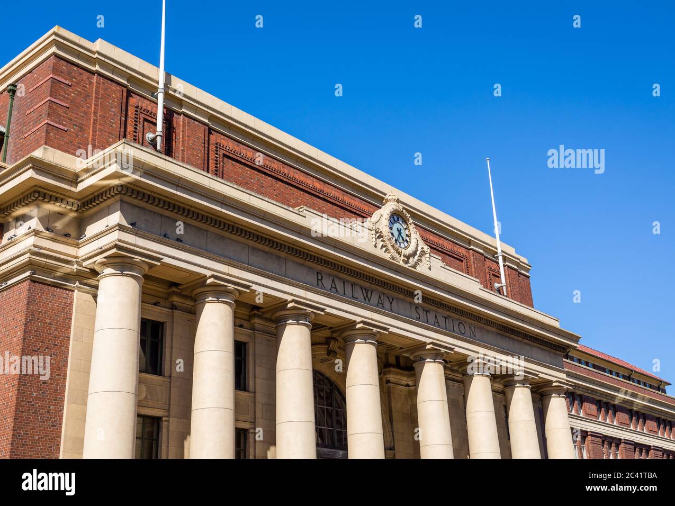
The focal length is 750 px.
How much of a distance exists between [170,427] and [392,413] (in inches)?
541

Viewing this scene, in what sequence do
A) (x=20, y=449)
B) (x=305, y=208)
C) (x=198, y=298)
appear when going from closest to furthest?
(x=20, y=449), (x=198, y=298), (x=305, y=208)

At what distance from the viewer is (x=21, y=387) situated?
71.0ft

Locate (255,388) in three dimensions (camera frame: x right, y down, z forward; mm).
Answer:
(-3146, 5220, 28774)

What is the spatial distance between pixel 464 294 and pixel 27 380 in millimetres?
21211

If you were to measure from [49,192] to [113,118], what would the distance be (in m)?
5.18

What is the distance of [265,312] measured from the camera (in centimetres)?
2916

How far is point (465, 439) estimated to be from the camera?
38609 mm

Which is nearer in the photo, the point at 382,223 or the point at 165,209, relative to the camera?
the point at 165,209

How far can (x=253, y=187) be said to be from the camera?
32.7 meters

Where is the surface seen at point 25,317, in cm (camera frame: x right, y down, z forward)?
(-940, 195, 2245)

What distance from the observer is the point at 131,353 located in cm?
2214

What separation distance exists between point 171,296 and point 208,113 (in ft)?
28.7

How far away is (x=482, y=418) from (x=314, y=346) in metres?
9.25

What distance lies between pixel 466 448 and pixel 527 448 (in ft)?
10.6

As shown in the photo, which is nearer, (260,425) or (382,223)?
(260,425)

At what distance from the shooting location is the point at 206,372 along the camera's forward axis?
24.5 meters

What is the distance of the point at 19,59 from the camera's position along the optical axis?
92.5ft

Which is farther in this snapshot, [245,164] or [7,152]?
[245,164]

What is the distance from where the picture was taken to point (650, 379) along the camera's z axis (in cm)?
7086

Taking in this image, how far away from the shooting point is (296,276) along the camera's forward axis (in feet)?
93.9

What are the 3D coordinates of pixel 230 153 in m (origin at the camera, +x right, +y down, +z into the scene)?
(-4.66, -4.31, 32.36)

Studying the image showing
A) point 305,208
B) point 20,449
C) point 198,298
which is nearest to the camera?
point 20,449
